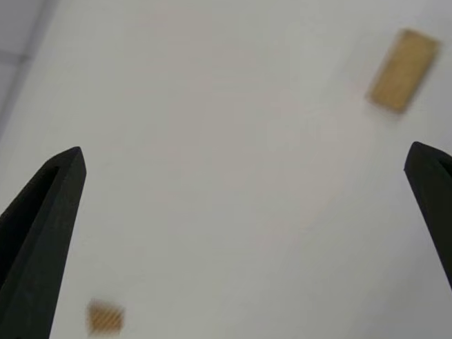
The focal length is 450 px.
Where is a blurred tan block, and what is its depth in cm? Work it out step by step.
Pixel: (404, 71)
Endpoints: (384, 109), (423, 33)
Span in the image = √((423 - 384)² + (109 - 33)²) = 85 px
True span ≈ 6.2 cm
Depth = focal length · true span / span in the image = 450 · 6.2 / 85 = 32.8 cm
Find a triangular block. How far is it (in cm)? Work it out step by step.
Pixel: (105, 317)
Endpoints: (86, 317), (124, 317)
Span in the image = 124 - 86 = 38 px
True span ≈ 4.5 cm
Depth = focal length · true span / span in the image = 450 · 4.5 / 38 = 53.3 cm
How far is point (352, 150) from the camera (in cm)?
39.3
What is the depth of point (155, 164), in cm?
46.6
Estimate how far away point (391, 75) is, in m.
0.345
